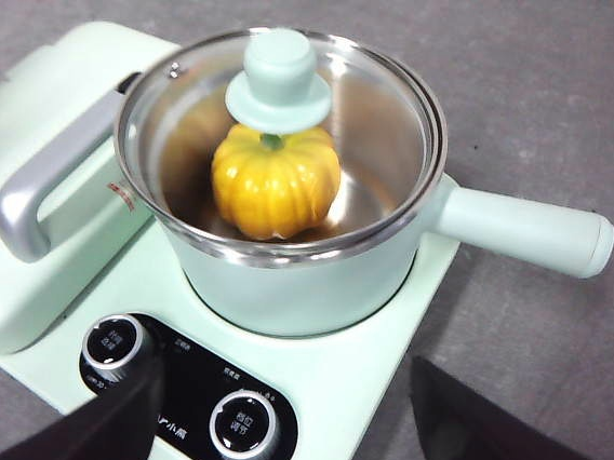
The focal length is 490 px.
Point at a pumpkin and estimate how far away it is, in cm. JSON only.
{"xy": [276, 189], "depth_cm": 27.8}
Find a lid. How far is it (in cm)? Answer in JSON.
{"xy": [278, 76], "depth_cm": 20.6}
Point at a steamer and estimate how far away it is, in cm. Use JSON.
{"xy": [287, 285], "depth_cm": 22.5}
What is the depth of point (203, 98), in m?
0.286
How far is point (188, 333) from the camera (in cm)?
28.1
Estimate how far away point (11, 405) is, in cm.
32.1
